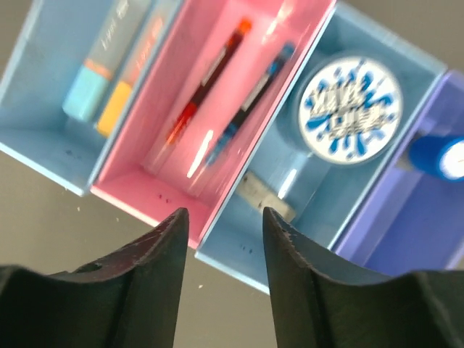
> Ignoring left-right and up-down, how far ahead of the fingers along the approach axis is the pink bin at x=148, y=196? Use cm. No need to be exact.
It's 4cm.
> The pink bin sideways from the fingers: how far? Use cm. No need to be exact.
That's 6cm left.
